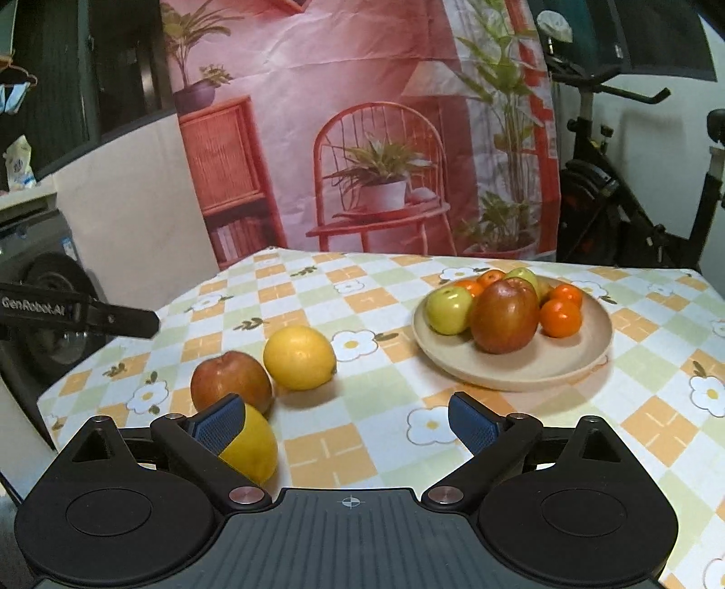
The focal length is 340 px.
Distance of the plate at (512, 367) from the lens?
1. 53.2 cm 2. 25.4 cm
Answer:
2.
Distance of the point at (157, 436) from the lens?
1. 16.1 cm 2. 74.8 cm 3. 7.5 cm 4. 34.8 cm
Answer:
3.
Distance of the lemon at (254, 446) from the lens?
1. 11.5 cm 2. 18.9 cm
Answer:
2.
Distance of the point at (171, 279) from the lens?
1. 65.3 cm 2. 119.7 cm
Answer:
2.
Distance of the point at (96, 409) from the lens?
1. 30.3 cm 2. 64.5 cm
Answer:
1.
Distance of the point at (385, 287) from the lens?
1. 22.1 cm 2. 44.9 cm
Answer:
2.
